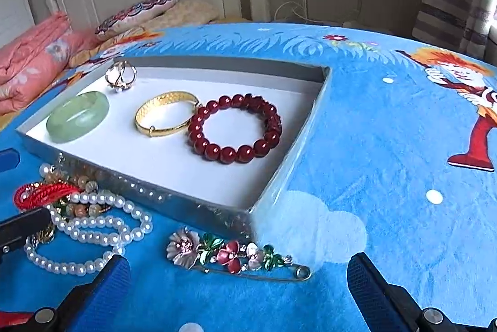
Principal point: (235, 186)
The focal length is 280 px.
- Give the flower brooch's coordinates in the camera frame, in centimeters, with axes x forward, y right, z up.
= (14.0, -1.6, -3.7)
